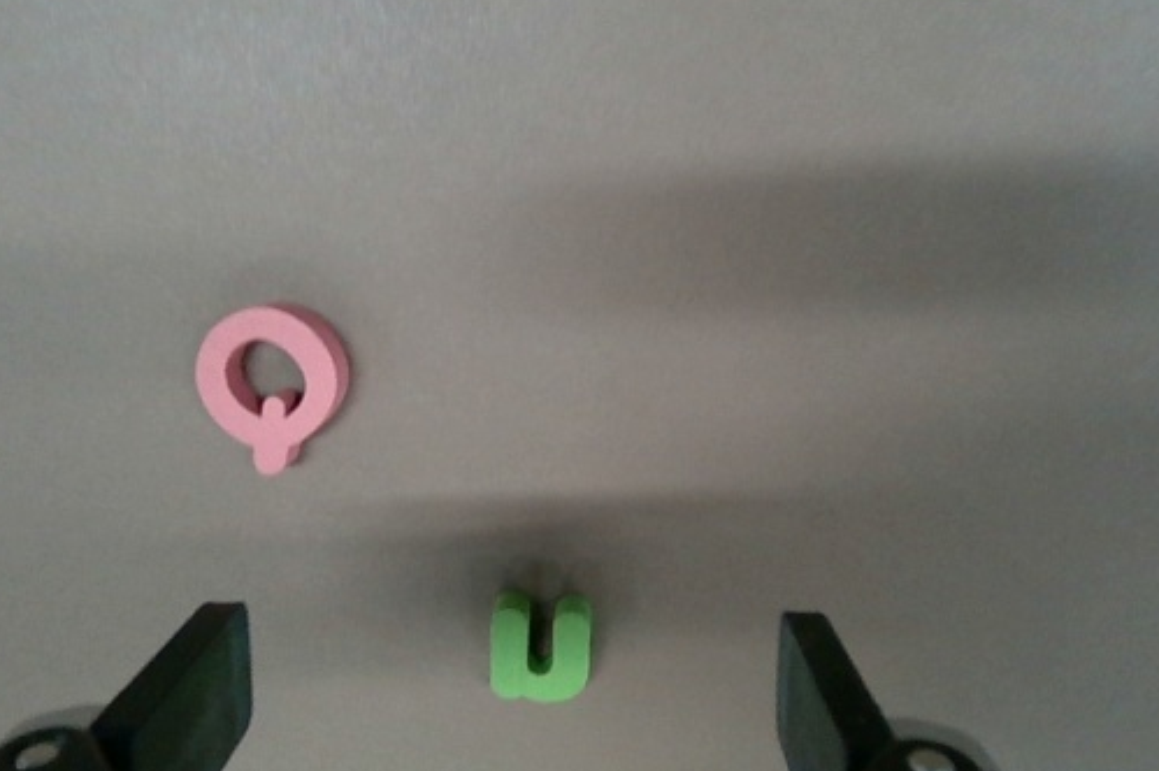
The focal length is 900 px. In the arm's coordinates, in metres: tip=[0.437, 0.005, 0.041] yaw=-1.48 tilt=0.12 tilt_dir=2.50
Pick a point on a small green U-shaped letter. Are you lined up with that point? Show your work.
Small green U-shaped letter: at (535, 676)
Where the gripper would land: (544, 541)
Offset right in the image ~ -0.002 m
Offset up in the image ~ -0.031 m
Image right, in the arm's axes = (cos(yaw), sin(yaw)) = (cos(-1.48), sin(-1.48)) = (0.091, -0.996)
Image up, in the arm's axes = (-sin(yaw), cos(yaw)) = (0.996, 0.091)
Move = offset right * image right + offset up * image up = -0.002 * (0.091, -0.996) + (-0.031) * (0.996, 0.091) = (-0.031, -0.001) m
Goal = tip + move = (0.437, 0.005) + (-0.031, -0.001) = (0.406, 0.004) m
Length of the move = sqrt((-0.031)**2 + (-0.001)**2) = 0.031 m
Lined up (within 0.02 m)? 0.031 >= 0.02, so no
